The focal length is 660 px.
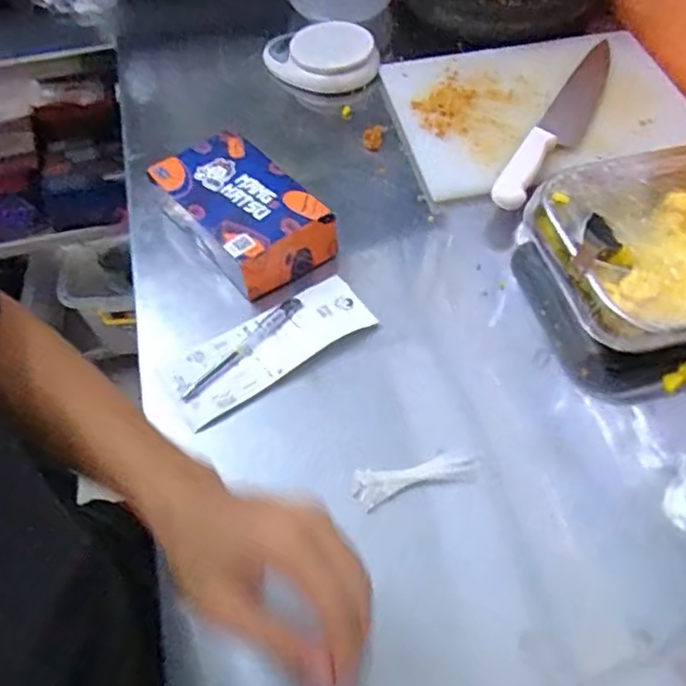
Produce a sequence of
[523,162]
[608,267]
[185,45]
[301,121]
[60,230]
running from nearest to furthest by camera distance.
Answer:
[608,267] < [523,162] < [301,121] < [185,45] < [60,230]

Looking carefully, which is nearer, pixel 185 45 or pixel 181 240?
pixel 181 240

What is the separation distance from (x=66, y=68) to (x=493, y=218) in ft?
2.974

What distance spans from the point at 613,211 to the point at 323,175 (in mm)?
351

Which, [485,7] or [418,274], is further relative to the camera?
[485,7]

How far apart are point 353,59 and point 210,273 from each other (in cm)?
36.6

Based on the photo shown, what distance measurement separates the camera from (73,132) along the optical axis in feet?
4.102

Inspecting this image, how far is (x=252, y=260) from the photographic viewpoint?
24.32 inches

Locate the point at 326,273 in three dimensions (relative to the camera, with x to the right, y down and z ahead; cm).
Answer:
(-1.7, -7.1, 67.7)

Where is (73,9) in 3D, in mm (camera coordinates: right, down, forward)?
(-397, -490, 975)

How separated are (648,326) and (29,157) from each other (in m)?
1.104

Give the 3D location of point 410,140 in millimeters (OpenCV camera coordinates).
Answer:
(79, -238, 775)

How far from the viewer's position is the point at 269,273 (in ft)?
2.079

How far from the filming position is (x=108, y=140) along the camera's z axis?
1.218m

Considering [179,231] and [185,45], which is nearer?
[179,231]

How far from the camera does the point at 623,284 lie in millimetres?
600

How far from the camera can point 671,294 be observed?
59.0 centimetres

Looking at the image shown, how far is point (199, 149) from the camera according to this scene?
2.288ft

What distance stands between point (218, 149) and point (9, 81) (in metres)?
0.777

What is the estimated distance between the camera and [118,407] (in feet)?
1.332

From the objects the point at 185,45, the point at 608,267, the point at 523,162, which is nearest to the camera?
the point at 608,267

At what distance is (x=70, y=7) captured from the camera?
97.5 centimetres

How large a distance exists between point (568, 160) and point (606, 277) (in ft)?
0.548
